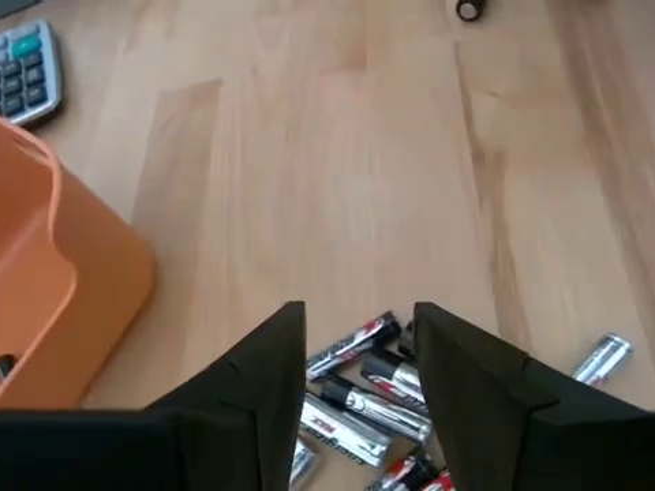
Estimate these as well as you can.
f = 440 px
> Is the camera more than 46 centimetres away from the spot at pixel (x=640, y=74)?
no
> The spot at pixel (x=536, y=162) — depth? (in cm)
19.9 centimetres
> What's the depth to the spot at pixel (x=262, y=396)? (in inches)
2.5 inches
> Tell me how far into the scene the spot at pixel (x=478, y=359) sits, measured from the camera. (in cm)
7.5 centimetres
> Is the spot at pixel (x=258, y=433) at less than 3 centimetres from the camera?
no
